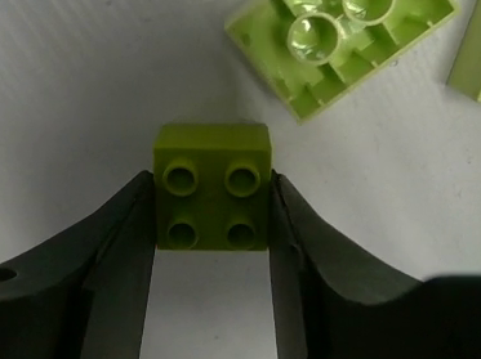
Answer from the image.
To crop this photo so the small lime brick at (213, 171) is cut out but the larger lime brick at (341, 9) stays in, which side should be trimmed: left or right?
Left
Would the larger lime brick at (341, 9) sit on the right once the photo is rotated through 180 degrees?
No
